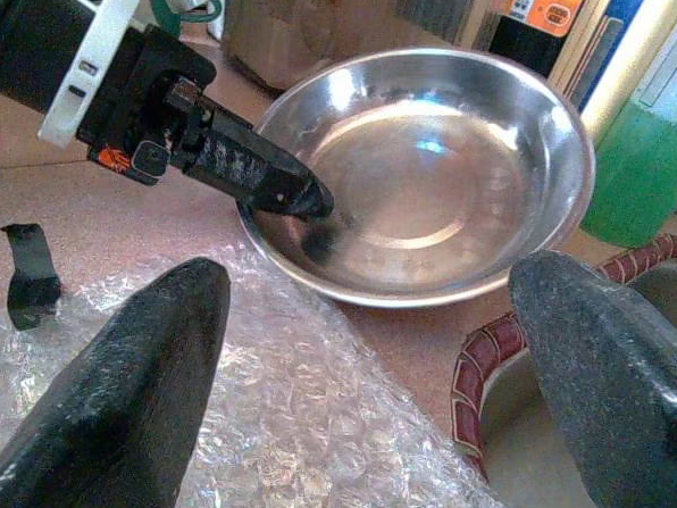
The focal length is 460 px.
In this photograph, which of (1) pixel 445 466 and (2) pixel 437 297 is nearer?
(1) pixel 445 466

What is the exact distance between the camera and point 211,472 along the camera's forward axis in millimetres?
119

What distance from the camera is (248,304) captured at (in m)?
0.17

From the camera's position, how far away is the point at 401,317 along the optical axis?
8.28 inches

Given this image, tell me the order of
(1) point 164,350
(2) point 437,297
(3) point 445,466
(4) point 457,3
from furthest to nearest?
(4) point 457,3, (2) point 437,297, (3) point 445,466, (1) point 164,350

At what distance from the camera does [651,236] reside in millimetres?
297

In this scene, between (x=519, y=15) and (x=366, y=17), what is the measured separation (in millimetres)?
110

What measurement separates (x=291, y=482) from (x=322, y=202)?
14.0cm

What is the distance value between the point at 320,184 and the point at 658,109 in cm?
19.8

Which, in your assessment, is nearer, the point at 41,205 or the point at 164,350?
the point at 164,350

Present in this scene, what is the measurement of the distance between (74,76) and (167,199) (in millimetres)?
87

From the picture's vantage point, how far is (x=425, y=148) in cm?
24.2

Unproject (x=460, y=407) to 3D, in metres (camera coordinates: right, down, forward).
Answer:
(0.048, 0.060, 0.180)

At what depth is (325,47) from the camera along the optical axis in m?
0.34

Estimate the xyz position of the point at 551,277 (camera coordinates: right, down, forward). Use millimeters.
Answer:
(39, 4, 83)

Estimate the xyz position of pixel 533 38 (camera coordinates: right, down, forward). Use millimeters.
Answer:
(135, -150, 311)

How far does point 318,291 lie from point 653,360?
137 mm

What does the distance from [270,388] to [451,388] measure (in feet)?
0.26

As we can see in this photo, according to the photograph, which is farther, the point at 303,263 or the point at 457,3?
the point at 457,3

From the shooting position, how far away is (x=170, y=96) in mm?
177

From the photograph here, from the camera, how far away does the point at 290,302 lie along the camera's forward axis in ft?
0.59

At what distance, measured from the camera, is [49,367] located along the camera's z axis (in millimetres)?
136

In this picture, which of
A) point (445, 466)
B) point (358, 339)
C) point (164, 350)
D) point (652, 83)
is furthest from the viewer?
point (652, 83)
